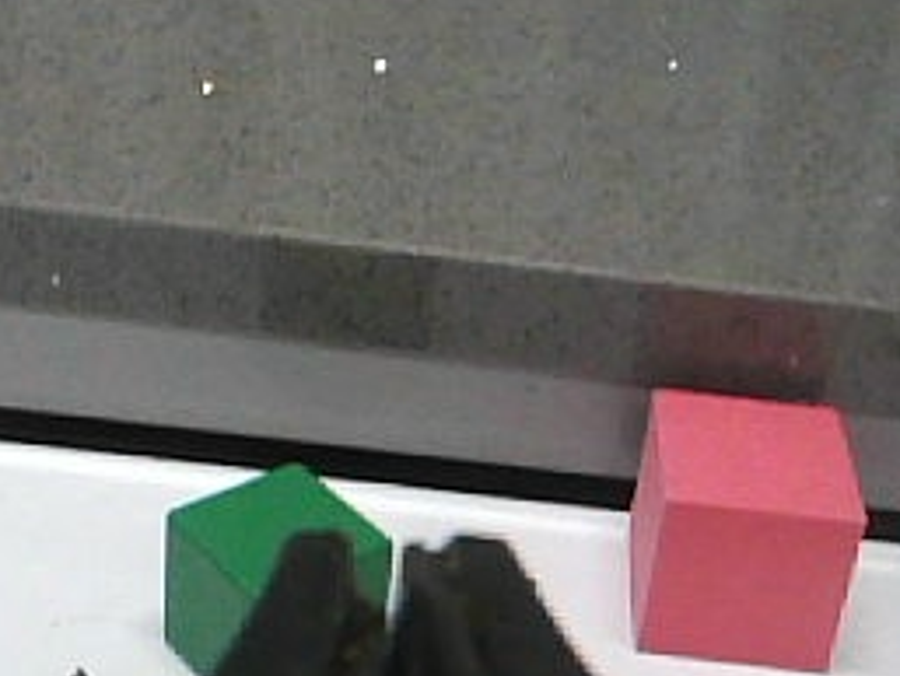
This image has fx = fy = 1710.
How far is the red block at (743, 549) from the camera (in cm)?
53.3
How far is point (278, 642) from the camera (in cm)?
10.0
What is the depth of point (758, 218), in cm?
59.5
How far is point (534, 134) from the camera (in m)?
0.640
